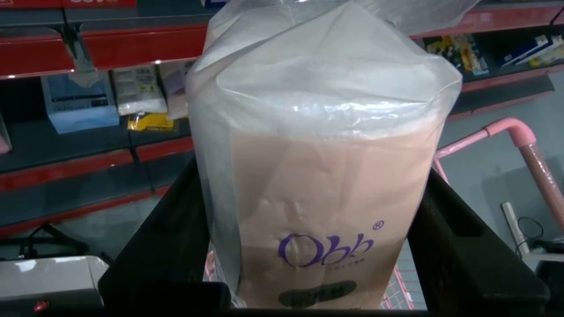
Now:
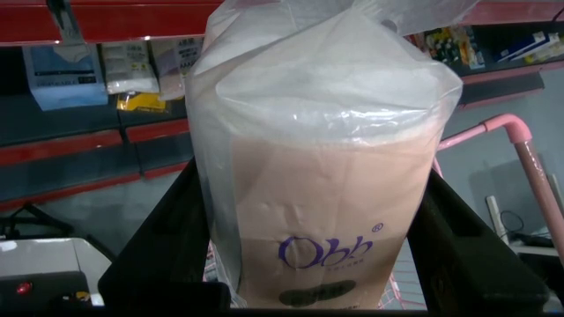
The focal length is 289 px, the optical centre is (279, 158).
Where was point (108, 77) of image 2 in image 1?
[119, 99]
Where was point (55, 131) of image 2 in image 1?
[71, 153]
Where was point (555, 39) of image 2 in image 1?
[559, 41]
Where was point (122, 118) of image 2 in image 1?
[133, 138]
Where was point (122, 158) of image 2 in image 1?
[134, 177]
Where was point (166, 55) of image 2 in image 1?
[173, 77]
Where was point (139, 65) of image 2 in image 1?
[148, 87]
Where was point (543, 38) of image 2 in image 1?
[546, 41]
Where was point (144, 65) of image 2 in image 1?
[153, 87]
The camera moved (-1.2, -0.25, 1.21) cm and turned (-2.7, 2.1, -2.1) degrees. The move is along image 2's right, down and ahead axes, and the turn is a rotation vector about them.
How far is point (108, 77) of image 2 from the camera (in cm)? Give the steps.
In image 1: (119, 99)
Lens distortion: small
Without the rotation = (119, 99) rotated by (2.7, -2.1, 2.1) degrees = (106, 77)
Parallax in x = 106 - 108 = -2 px, too small to triangulate
Depth by eye: about 58.8 cm
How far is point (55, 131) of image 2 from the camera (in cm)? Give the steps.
In image 1: (71, 153)
Lens distortion: small
Without the rotation = (71, 153) rotated by (2.7, -2.1, 2.1) degrees = (54, 131)
Parallax in x = 54 - 55 = -1 px, too small to triangulate
Depth by eye: about 57.7 cm
